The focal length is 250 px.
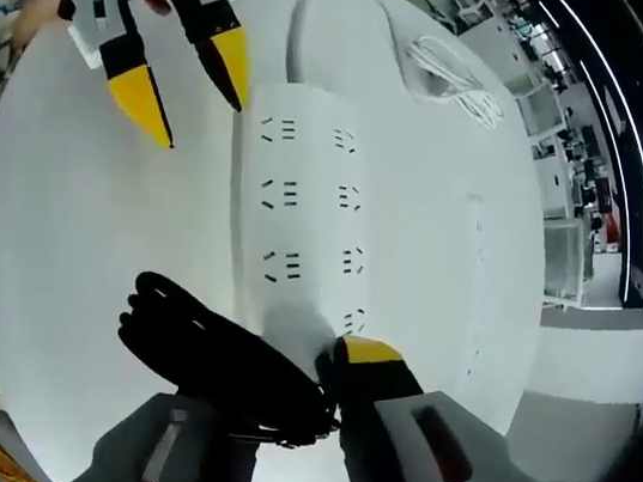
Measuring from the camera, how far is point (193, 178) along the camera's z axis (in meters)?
0.154

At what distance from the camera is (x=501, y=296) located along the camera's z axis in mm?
363

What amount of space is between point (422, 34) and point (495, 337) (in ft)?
1.813

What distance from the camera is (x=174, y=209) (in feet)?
0.484

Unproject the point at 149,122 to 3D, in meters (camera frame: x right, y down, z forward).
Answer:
(-0.082, -0.057, 0.091)

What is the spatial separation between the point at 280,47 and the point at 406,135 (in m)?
0.162

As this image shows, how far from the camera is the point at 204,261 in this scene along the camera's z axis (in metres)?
0.157

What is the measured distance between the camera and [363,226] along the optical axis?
19.5cm

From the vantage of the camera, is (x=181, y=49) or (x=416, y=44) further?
(x=416, y=44)

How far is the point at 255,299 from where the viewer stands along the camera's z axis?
0.153 m

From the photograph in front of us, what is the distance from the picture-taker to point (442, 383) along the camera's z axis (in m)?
0.277

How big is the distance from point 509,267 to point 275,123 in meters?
0.471

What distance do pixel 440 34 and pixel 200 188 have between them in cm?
54.7

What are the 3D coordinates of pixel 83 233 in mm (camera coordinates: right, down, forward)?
(-158, -2, 113)

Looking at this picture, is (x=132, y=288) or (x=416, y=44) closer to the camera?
(x=132, y=288)

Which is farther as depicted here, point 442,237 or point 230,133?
point 442,237

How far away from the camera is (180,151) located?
0.149 meters

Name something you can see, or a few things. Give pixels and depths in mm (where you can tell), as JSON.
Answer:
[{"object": "white charger", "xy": [301, 336]}, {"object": "tabletop", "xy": [88, 242], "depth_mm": 115}, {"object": "power strip", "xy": [301, 201], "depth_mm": 164}]
